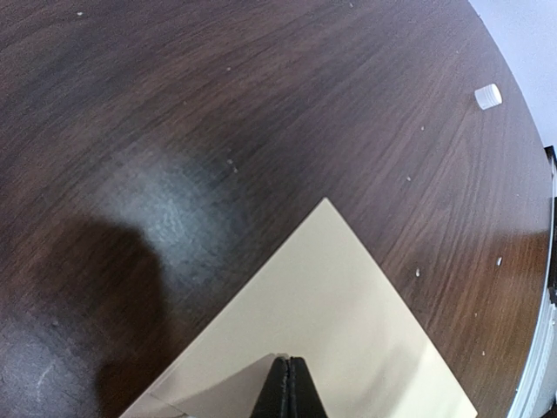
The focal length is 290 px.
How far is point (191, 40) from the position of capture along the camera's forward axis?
0.096m

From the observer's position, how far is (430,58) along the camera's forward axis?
0.184 meters

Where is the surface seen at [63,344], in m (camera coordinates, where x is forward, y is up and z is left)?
(0.065, -0.038, 0.066)

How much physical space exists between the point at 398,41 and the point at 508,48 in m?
0.377

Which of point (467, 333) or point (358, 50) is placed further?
point (467, 333)

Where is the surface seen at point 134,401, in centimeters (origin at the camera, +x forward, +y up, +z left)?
(7.1, -5.8, 4.8)

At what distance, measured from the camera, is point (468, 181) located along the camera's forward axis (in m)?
0.181

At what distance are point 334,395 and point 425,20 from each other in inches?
11.12

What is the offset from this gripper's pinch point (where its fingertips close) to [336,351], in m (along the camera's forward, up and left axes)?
(0.015, -0.001, -0.019)

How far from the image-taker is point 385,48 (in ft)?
0.508

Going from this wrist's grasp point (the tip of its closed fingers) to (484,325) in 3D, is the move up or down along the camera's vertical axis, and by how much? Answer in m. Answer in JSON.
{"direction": "down", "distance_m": 0.028}

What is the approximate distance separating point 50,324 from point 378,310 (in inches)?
4.95

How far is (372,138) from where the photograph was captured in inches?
5.30

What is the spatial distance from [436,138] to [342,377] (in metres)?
0.150

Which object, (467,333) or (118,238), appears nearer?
(118,238)

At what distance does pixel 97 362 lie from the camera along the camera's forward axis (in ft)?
0.225

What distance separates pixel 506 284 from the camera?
20.5cm

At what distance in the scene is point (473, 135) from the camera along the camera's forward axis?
0.654 feet

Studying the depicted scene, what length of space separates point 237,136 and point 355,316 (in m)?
0.085

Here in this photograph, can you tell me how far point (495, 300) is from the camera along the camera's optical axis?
189 mm

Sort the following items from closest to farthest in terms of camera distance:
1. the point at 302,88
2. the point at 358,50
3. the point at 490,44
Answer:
the point at 302,88, the point at 358,50, the point at 490,44

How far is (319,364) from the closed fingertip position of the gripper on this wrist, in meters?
0.017

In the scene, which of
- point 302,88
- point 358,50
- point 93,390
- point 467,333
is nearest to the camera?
point 93,390

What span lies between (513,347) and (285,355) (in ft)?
0.866

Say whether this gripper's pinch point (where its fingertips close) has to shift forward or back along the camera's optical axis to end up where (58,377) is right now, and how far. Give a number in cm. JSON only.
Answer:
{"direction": "back", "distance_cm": 3.2}

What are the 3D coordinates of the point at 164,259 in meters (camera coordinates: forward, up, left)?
(0.084, -0.013, 0.037)

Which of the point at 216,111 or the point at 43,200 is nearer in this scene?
the point at 43,200
